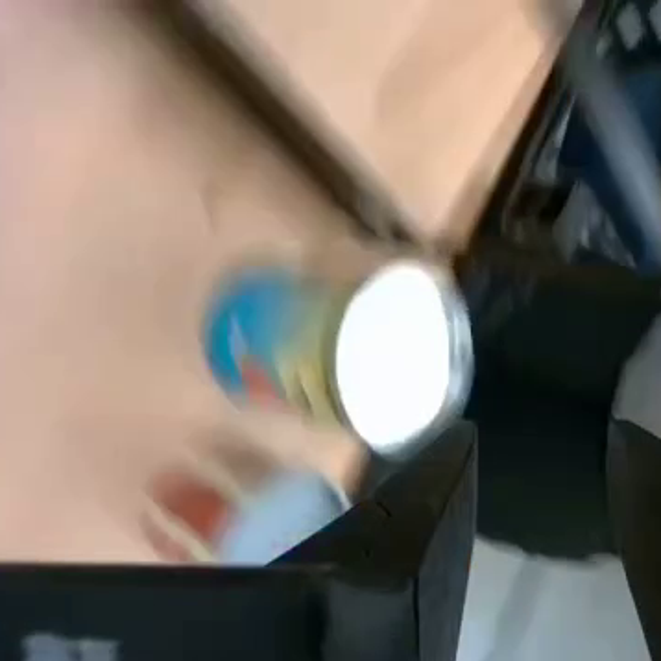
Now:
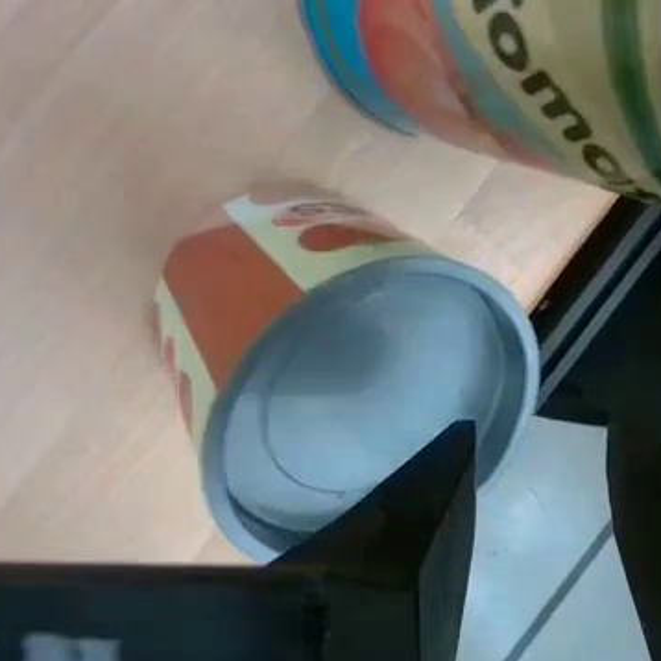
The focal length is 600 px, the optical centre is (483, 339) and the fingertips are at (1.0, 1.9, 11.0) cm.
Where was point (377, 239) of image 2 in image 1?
[264, 466]
